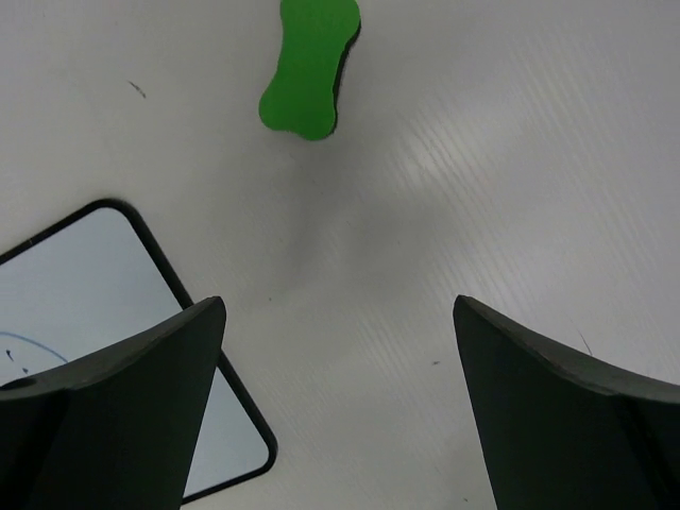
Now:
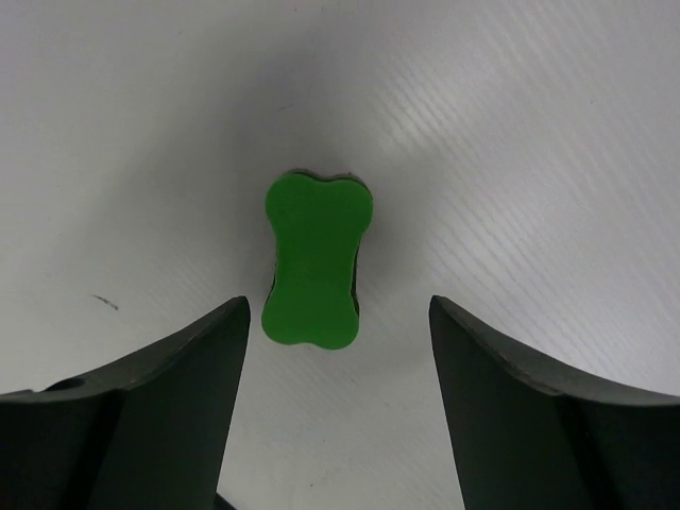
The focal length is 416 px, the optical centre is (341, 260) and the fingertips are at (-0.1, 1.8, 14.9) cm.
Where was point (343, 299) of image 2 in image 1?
[326, 94]
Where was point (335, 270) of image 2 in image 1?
[323, 67]
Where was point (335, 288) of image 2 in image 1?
[321, 84]
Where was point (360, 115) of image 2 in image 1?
out of view
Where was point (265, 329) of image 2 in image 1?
[260, 114]
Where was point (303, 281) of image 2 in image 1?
[297, 73]
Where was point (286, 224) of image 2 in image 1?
[292, 12]
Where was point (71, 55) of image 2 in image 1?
out of view
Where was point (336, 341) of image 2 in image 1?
[313, 134]
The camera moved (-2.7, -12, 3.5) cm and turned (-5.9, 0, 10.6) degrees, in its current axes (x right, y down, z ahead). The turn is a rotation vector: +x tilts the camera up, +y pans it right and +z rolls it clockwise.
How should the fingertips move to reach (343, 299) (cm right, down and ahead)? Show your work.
Same point in image 1: (326, 94)
Lens distortion: small
With the camera's turn undone = (326, 94) rotated by (5.9, 0, -10.6) degrees = (289, 48)
Shift in y = 48 - 299 = -251 px
Pixels from centre = 48 - 260 = -212 px
Depth = (focal length × move down - pixels from centre × move ahead) / shift = (416 × (-12) - (-212) × 3.5) / (-251) = (-4992 - (-742)) / (-251) = -4250 / (-251) = 16.9 cm
Right of the camera = (x - centre x) × depth / focal length = (343 - 341) × 16.9 / 416 = 0.1 cm
Down from the camera = (y - centre y) × depth / focal length = (299 - 260) × 16.9 / 416 = 1.6 cm
From the fingertips = (right, down, depth) - fingertips = (0.1, 1.6, 16.9) - (-0.1, 1.8, 14.9) = (0.2, -0.2, 2.0) cm
Would the fingertips close on that exact spot? maybe
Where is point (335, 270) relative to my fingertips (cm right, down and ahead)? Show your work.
Same point in image 1: (323, 67)
Lens distortion: small
With the camera's turn undone = (323, 67) rotated by (5.9, 0, -10.6) degrees = (281, 20)
Shift in y = 20 - 270 = -250 px
Pixels from centre = 20 - 260 = -240 px
Depth = (focal length × move down - pixels from centre × move ahead) / shift = (416 × (-12) - (-240) × 3.5) / (-250) = (-4992 - (-840)) / (-250) = -4152 / (-250) = 16.6 cm
Right of the camera = (x - centre x) × depth / focal length = (335 - 341) × 16.6 / 416 = -0.2 cm
Down from the camera = (y - centre y) × depth / focal length = (270 - 260) × 16.6 / 416 = 0.4 cm
From the fingertips = (right, down, depth) - fingertips = (-0.2, 0.4, 16.6) - (-0.1, 1.8, 14.9) = (-0.1, -1.4, 1.7) cm
Would the fingertips close on that exact spot? no
